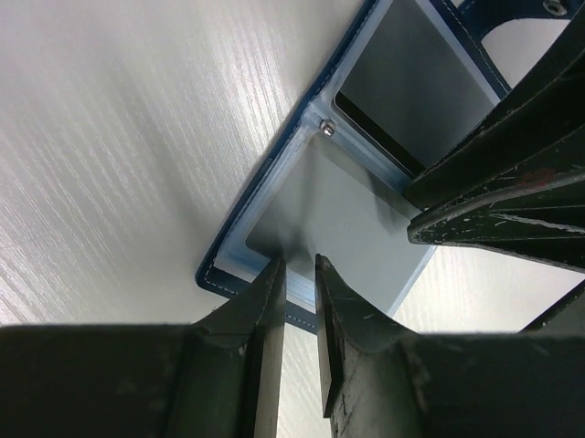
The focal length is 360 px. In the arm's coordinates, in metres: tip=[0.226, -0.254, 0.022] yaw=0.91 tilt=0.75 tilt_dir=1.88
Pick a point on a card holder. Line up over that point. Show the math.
Card holder: pixel (302, 174)
Going straight down, the gripper lands at: (296, 263)
Gap right in the picture ≈ 0.002 m
Gap up in the picture ≈ 0.038 m
Picture right, in the arm's axes = (cos(yaw), sin(yaw)) = (cos(0.91), sin(0.91)) = (0.614, 0.790)
Picture up, in the arm's axes = (-sin(yaw), cos(yaw)) = (-0.790, 0.614)
Move = gap right * picture right + gap up * picture up = 0.002 * (0.614, 0.790) + 0.038 * (-0.790, 0.614) = (-0.029, 0.025) m
Target = tip + move = (0.226, -0.254) + (-0.029, 0.025) = (0.197, -0.229) m
Distance to move = sqrt((-0.029)^2 + 0.025^2) = 0.038 m
Lined up before moving (within 0.02 m)? 0.038 >= 0.02, so no
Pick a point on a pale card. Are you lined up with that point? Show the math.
Pale card: pixel (356, 228)
Going straight down, the gripper lands at: (296, 263)
Gap right in the picture ≈ 0.030 m
Gap up in the picture ≈ 0.012 m
Picture right, in the arm's axes = (cos(yaw), sin(yaw)) = (cos(0.91), sin(0.91)) = (0.614, 0.790)
Picture up, in the arm's axes = (-sin(yaw), cos(yaw)) = (-0.790, 0.614)
Move = gap right * picture right + gap up * picture up = 0.030 * (0.614, 0.790) + 0.012 * (-0.790, 0.614) = (0.009, 0.031) m
Target = tip + move = (0.226, -0.254) + (0.009, 0.031) = (0.235, -0.223) m
Distance to move = sqrt(0.009^2 + 0.031^2) = 0.032 m
Lined up (within 0.02 m)? 0.032 >= 0.02, so no
